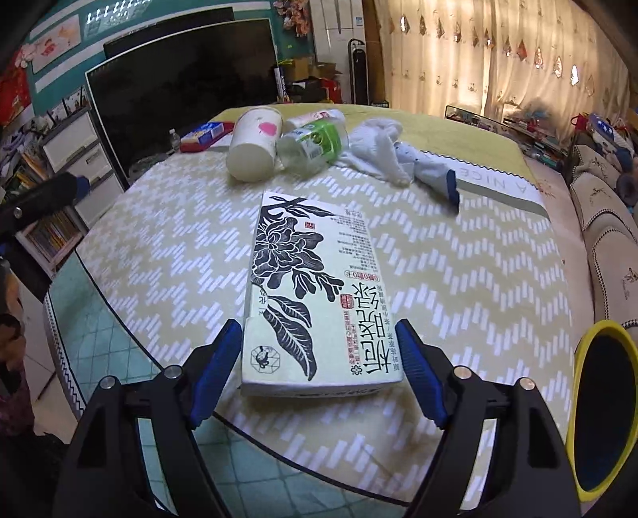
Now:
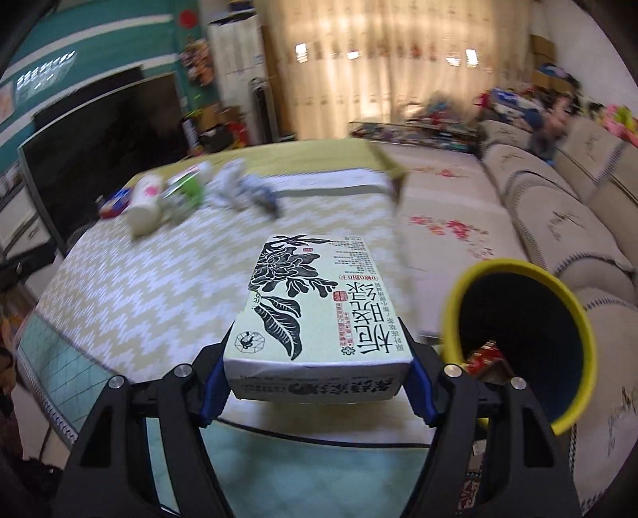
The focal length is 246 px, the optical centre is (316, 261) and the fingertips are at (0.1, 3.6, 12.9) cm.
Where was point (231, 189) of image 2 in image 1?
[390, 157]
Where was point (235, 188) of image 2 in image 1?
[394, 156]
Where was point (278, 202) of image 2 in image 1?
[459, 195]
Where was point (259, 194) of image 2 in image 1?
[435, 175]
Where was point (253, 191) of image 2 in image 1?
[421, 168]
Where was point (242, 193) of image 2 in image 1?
[399, 163]
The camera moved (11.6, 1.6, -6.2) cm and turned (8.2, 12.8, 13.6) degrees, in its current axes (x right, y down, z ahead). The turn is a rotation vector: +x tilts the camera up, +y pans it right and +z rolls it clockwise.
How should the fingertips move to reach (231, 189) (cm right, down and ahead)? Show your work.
Same point in image 1: (390, 157)
Lens distortion: too large to triangulate
Estimated depth ≈ 31.5 cm
Right of the camera ≈ -11.7 cm
Down from the camera ≈ -9.9 cm
From the fingertips = (right, down, depth) − fingertips = (-11.7, -9.9, 31.5) − (0.1, 3.6, 12.9) = (-11.8, -13.5, 18.6) cm
If I closed now, would that point be between the fingertips? no
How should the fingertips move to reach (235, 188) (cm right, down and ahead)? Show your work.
Same point in image 1: (394, 156)
Lens distortion: too large to triangulate
Estimated depth ≈ 32.0 cm
Right of the camera ≈ -11.3 cm
Down from the camera ≈ -10.2 cm
From the fingertips = (right, down, depth) − fingertips = (-11.3, -10.2, 32.0) − (0.1, 3.6, 12.9) = (-11.4, -13.8, 19.1) cm
If I closed now, would that point be between the fingertips? no
